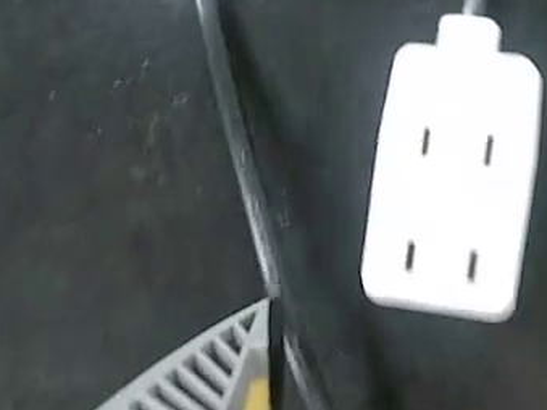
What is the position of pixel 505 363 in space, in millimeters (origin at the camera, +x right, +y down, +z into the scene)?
(48, 33, 149)

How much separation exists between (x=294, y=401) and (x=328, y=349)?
1.3 centimetres

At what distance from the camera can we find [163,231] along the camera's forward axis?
6.09 inches

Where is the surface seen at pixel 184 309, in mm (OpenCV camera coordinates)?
(-19, 22, 155)

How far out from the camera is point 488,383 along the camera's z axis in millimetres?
149

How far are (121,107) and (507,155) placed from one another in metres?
0.079

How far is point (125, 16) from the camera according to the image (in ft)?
0.506

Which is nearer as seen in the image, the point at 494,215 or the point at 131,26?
the point at 494,215

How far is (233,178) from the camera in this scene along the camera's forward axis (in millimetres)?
153

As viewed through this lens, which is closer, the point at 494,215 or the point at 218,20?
the point at 494,215

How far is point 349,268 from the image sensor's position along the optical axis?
0.151 metres

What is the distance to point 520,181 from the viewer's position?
0.418 ft

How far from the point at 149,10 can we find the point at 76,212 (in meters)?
0.045

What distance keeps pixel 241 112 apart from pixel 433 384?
0.069 meters

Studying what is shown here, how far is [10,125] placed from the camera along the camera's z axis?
0.158m

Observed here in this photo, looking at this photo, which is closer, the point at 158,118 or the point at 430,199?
the point at 430,199

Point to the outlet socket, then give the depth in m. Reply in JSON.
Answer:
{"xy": [449, 189], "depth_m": 0.129}

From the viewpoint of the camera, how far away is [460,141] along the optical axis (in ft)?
0.422
